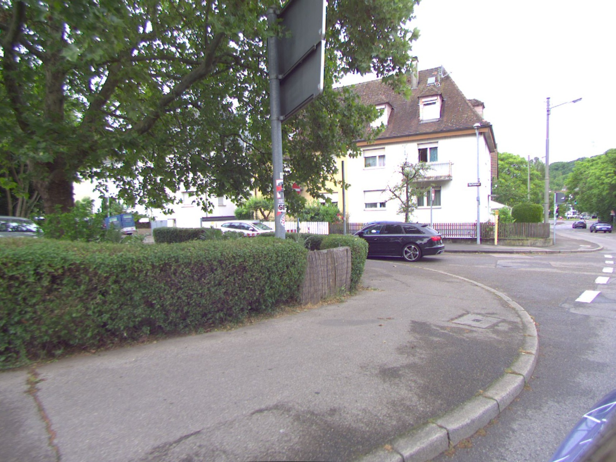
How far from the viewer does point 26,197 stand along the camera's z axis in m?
10.6

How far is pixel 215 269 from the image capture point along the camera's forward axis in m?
4.45

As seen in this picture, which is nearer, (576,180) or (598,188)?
(598,188)

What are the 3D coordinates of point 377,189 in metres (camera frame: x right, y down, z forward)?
(4.97, -2.84, 27.50)

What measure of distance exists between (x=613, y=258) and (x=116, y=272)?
18.3 metres

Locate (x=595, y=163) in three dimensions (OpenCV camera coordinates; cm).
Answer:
(5194, -1185, 7179)

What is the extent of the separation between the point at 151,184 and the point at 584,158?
9417 cm

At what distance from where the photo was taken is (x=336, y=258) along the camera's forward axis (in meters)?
6.80

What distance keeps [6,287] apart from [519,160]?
81.2 m

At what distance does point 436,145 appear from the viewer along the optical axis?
25.8m

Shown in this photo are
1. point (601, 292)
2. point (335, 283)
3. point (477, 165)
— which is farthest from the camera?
point (477, 165)

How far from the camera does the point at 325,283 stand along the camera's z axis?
257 inches

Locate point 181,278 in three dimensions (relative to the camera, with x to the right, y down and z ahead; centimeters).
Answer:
(-139, 50, 414)

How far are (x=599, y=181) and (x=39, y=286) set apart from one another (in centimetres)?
7350

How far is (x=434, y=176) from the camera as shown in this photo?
24.6 meters

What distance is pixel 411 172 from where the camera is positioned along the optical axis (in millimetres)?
22826

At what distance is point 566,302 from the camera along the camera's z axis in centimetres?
770

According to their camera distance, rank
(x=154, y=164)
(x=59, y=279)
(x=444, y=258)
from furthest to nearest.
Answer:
(x=444, y=258) → (x=154, y=164) → (x=59, y=279)

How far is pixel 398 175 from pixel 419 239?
12.9 m

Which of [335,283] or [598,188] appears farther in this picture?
[598,188]

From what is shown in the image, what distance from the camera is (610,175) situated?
56.7 meters

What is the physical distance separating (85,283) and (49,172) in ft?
14.4

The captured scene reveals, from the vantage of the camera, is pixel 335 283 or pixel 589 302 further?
pixel 589 302
